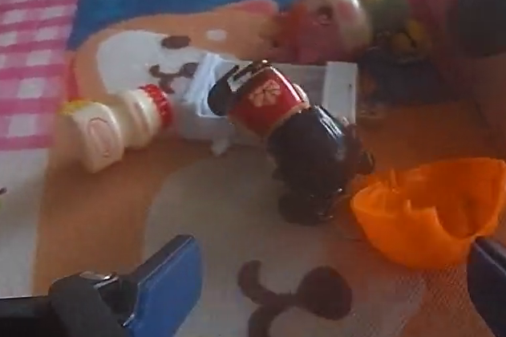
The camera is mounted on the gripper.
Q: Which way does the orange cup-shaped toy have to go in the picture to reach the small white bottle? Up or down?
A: Up.
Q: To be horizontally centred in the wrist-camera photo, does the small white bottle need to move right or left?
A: Right.
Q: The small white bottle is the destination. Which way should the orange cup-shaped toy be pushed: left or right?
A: Left.
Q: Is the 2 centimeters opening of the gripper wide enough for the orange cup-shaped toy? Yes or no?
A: No.
